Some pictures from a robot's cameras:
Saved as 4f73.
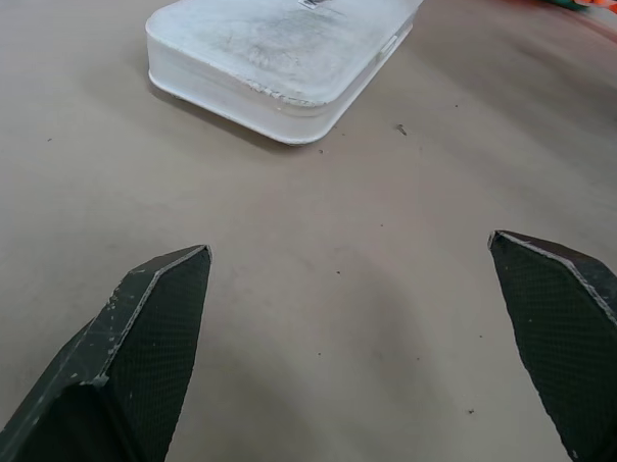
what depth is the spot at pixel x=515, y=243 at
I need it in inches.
3.5
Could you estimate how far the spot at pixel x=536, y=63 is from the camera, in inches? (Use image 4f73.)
11.6
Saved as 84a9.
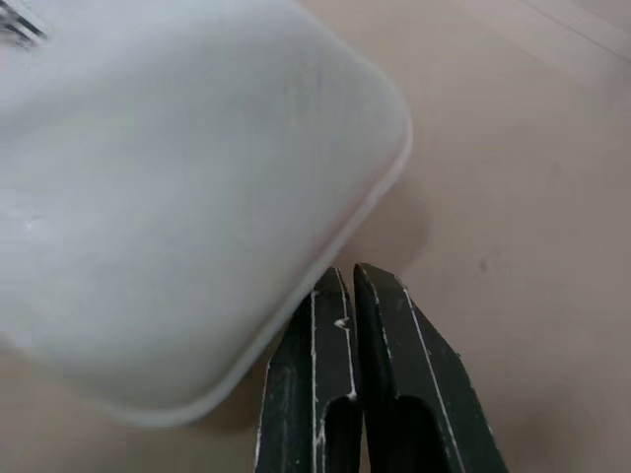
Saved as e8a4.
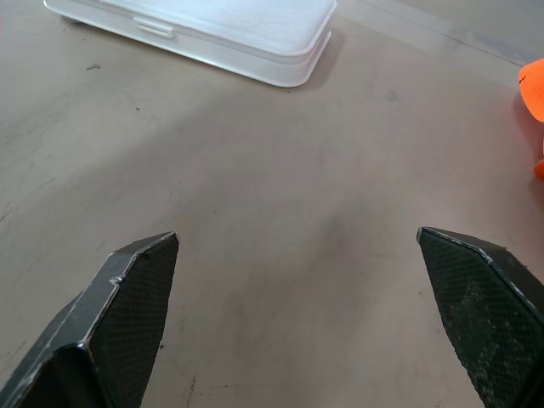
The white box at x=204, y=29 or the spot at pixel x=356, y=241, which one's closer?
spot at pixel x=356, y=241
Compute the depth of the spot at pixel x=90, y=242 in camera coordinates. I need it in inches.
5.1
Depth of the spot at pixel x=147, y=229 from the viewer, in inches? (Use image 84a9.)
3.0
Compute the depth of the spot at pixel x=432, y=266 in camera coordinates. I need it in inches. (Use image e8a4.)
3.7
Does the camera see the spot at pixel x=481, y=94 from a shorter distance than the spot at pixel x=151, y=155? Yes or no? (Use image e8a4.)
No.
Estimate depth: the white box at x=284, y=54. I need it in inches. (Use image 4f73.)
6.7
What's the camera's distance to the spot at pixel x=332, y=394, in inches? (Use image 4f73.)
4.3
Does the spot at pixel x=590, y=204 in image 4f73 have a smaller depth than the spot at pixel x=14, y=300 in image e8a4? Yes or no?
No.
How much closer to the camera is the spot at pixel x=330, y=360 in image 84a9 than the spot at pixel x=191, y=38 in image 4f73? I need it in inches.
3.9
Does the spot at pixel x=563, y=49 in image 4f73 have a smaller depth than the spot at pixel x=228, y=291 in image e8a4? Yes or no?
No.
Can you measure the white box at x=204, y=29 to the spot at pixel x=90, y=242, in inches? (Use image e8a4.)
5.2
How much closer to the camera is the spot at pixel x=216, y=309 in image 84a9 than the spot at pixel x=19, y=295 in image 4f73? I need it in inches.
1.5
